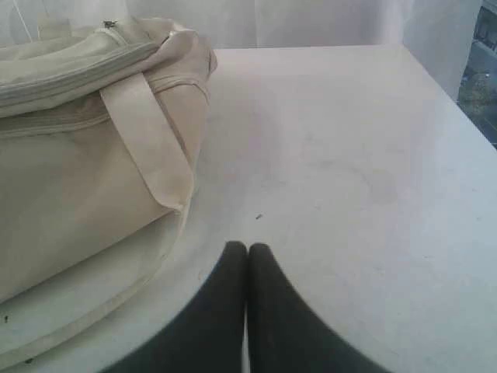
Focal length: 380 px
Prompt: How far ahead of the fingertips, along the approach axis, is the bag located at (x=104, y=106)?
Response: 0.179m from the fingertips.

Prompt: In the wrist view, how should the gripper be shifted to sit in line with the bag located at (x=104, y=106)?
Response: Shift 0.102m to the left and 0.017m up.

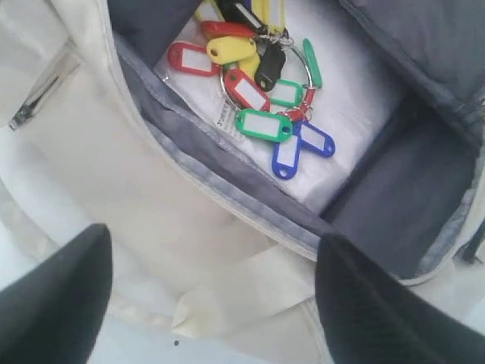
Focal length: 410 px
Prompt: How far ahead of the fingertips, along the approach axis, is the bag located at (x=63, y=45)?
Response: 0.124m from the fingertips.

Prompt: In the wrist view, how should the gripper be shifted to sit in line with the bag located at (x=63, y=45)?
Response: Shift 0.079m to the left and 0.048m up.

